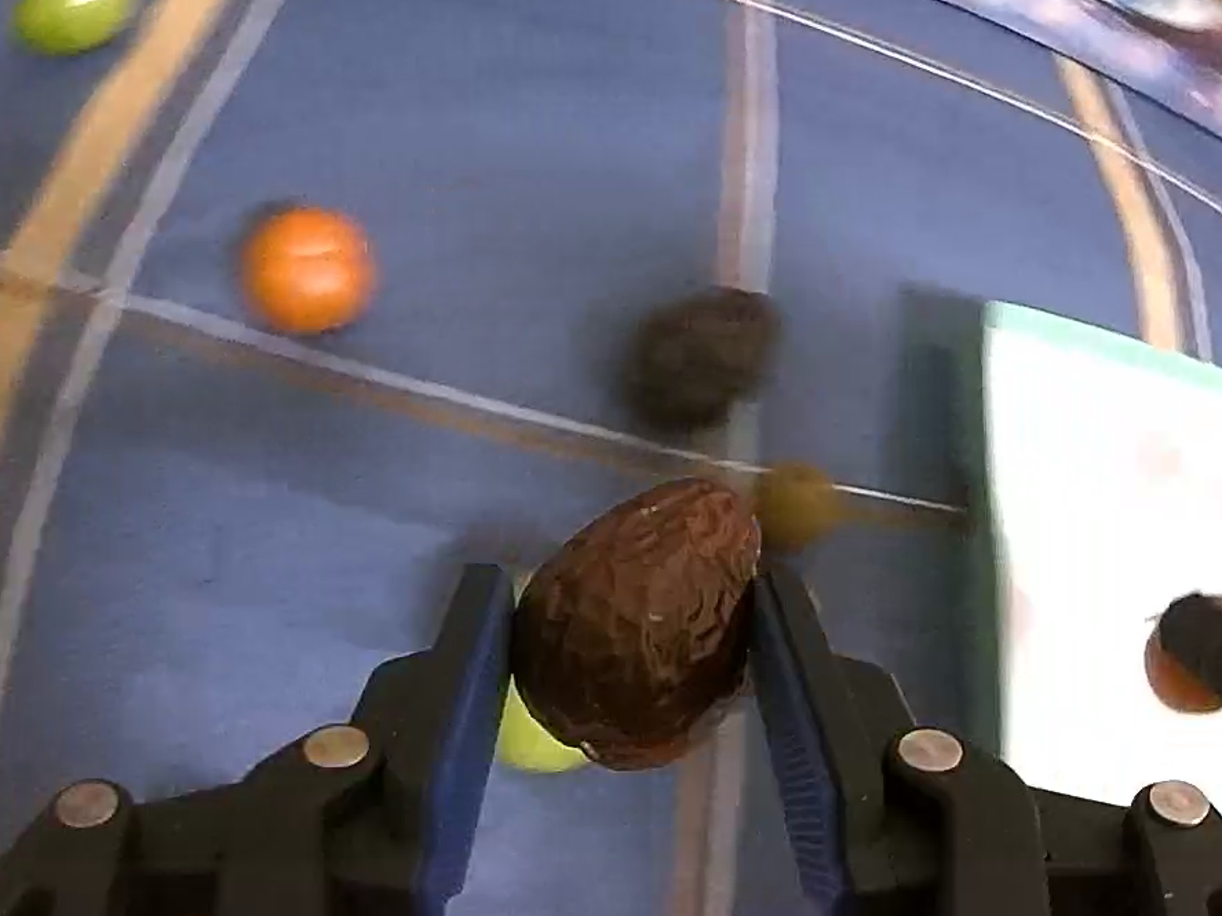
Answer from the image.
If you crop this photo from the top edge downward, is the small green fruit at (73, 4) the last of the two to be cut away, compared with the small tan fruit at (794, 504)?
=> no
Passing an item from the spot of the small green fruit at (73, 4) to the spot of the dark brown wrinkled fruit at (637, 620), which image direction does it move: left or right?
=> right
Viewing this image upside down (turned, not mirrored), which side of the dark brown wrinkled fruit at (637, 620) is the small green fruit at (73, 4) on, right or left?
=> right
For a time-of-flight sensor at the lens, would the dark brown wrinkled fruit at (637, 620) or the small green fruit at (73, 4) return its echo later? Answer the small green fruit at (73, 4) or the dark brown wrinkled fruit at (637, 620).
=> the small green fruit
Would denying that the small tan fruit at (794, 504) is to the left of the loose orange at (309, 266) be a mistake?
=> no
